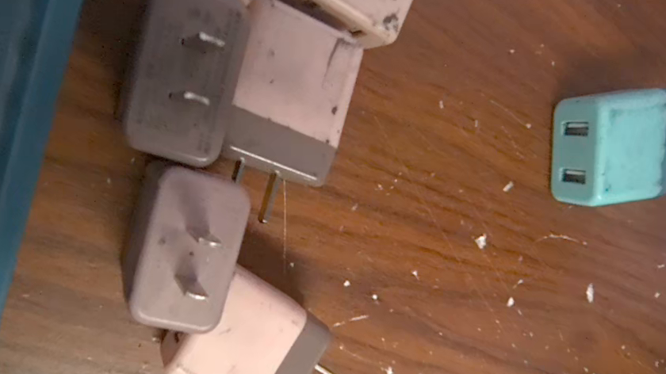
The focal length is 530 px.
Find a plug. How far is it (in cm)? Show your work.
Position in the image: (194, 208)
Endpoints: (162, 328), (201, 172)
Span in pixels = sqrt((201 - 162)^2 + (328 - 172)^2) = 161 px
Actual span: about 4.1 cm
Depth = focal length * actual span / span in pixels = 530 * 4.1 / 161 = 13.5 cm
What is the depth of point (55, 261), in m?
0.176
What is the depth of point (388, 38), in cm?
17.1
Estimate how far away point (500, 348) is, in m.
0.249
